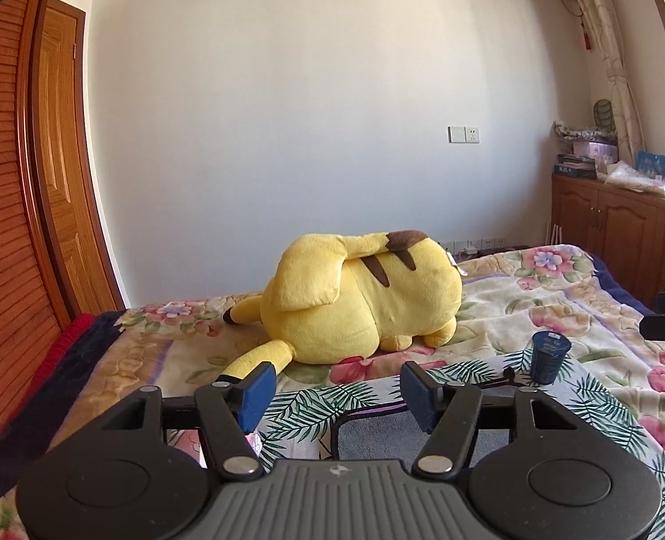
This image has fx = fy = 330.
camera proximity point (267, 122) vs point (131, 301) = Point (267, 122).
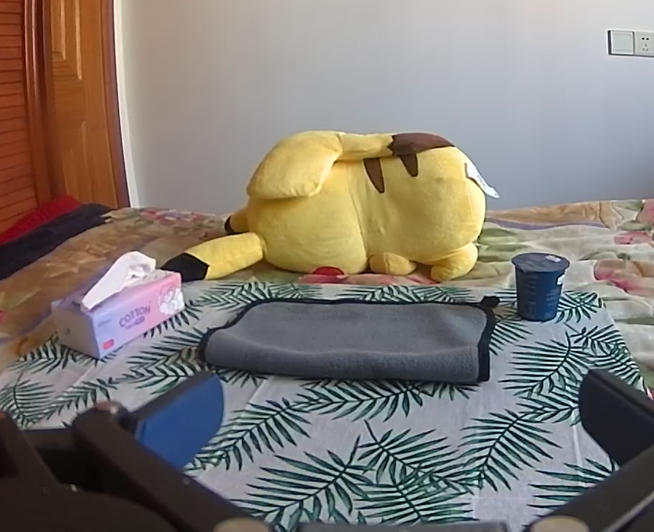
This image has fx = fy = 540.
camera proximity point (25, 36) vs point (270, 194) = Point (270, 194).
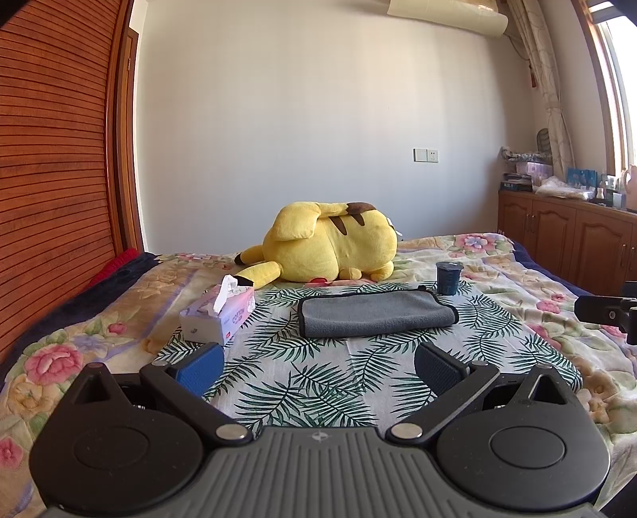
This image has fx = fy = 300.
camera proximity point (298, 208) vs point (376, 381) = Point (376, 381).
